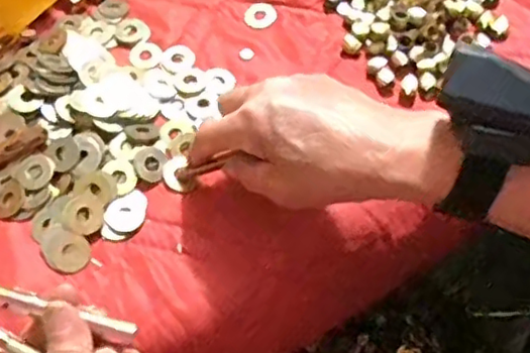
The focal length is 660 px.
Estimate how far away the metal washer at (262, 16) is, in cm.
51.6
